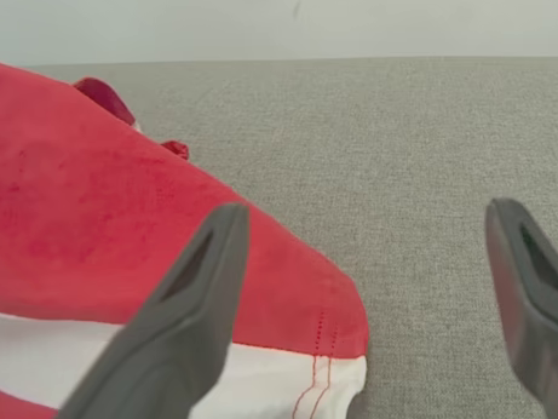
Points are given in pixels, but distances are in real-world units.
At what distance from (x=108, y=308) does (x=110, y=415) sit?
154 millimetres

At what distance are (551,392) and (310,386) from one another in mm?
127

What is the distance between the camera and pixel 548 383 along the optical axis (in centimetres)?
7.5

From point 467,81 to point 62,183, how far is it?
0.275m

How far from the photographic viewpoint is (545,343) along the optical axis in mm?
76

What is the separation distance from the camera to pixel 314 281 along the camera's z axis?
211 millimetres

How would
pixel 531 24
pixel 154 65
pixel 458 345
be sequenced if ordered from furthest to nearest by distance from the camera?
pixel 531 24, pixel 154 65, pixel 458 345

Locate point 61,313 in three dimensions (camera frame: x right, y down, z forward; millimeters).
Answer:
(-76, 37, 227)

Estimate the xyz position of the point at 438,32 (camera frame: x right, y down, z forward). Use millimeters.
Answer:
(172, -193, 620)

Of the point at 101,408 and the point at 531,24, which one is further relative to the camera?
the point at 531,24

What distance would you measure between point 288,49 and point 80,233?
47.6cm

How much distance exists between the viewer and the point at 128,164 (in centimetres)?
25.1

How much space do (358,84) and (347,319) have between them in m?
0.246

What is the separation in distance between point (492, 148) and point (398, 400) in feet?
0.553

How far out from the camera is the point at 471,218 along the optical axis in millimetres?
268

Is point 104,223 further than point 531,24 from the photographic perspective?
No

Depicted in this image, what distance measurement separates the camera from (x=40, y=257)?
246mm

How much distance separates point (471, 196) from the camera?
0.919ft

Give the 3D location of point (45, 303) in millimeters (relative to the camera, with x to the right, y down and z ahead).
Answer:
(-82, 33, 229)

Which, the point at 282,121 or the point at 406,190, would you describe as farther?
the point at 282,121

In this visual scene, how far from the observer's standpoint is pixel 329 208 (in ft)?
0.954

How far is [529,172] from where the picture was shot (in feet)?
0.953

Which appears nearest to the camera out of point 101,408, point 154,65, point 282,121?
point 101,408
